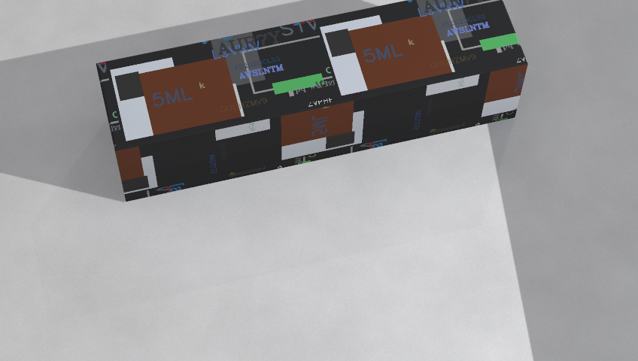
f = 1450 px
| distance from camera to the box @ (309, 92) | 594 millimetres. |
| the spot at pixel (172, 155) depth (from camera) | 594 millimetres. |
| est. distance the spot at pixel (1, 332) to the box @ (309, 92) | 159 millimetres. |
| Distance (the spot at pixel (481, 289), the spot at pixel (455, 26)) | 111 millimetres. |
| the spot at pixel (455, 26) camera distance | 612 millimetres. |
| camera depth of the spot at pixel (581, 138) | 636 millimetres. |
| distance between the spot at pixel (172, 155) and the spot at pixel (400, 113) | 98 millimetres. |
| range the spot at pixel (581, 138) to the spot at pixel (479, 300) | 93 millimetres. |
